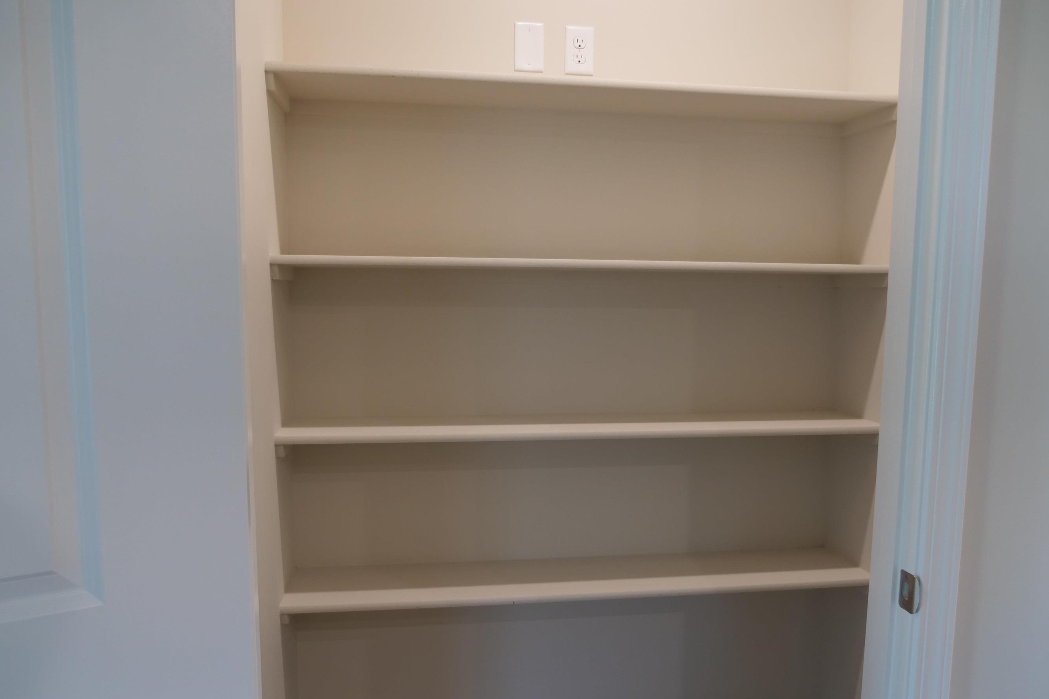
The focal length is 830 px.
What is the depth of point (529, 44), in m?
2.12
